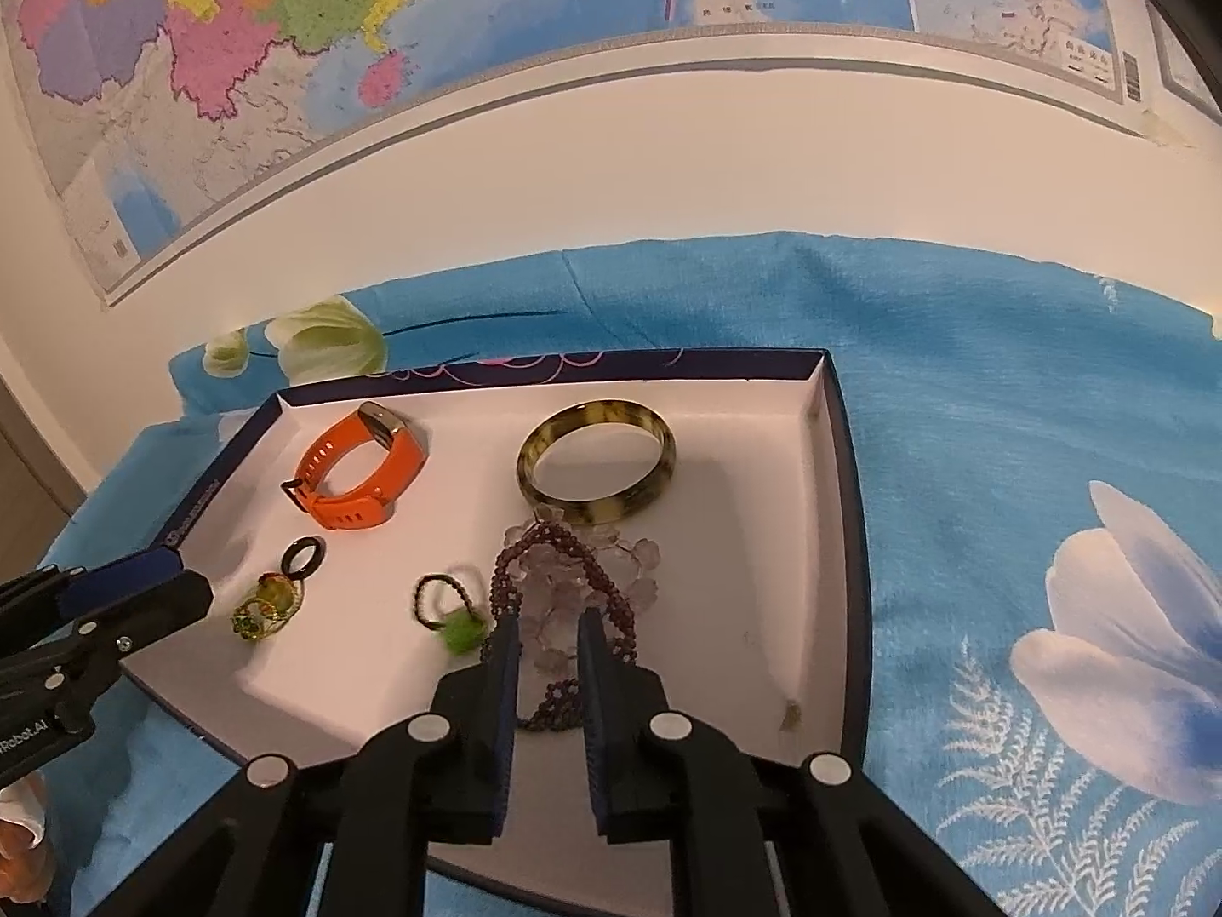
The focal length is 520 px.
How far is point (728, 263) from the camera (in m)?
0.227
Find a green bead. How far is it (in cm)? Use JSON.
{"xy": [463, 632], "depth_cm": 16.0}
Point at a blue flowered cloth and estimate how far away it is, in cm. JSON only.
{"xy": [978, 485], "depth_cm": 13.9}
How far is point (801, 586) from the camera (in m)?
0.144
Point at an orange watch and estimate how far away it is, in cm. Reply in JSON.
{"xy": [359, 508], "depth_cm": 20.8}
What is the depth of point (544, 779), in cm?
12.7
